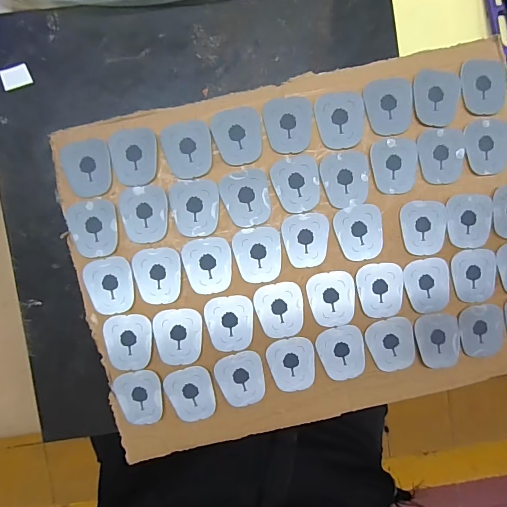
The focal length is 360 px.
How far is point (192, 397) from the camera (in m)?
0.254
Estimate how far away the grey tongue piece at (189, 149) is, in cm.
24.8
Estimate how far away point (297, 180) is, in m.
0.252
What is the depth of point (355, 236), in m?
0.254
